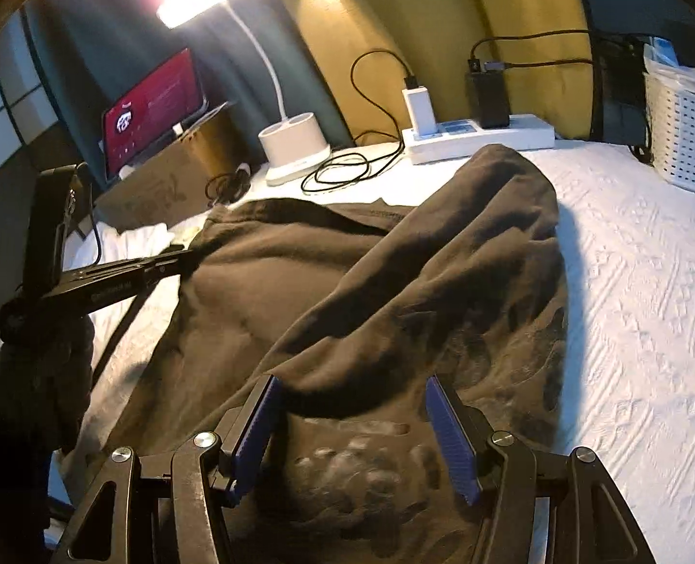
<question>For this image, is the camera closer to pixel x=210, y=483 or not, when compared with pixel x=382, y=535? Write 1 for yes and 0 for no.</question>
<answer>1</answer>
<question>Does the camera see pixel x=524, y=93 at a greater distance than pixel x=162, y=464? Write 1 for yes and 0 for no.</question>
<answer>1</answer>
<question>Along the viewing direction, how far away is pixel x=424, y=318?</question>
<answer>0.130 meters</answer>
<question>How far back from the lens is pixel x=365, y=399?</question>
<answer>0.121 meters</answer>
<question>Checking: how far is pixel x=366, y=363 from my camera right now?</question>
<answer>0.125 meters</answer>
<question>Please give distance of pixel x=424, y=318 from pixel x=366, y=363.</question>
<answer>0.033 meters</answer>
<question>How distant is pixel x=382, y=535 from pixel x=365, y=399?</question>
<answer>0.059 meters</answer>
